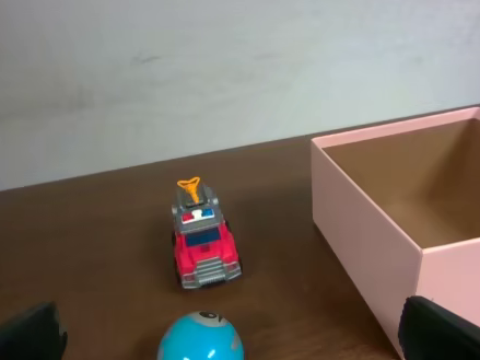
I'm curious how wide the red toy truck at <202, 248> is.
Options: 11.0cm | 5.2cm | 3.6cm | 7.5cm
5.2cm
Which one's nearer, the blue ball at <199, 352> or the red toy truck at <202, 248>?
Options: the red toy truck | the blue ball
the blue ball
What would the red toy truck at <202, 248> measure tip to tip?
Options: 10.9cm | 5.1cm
10.9cm
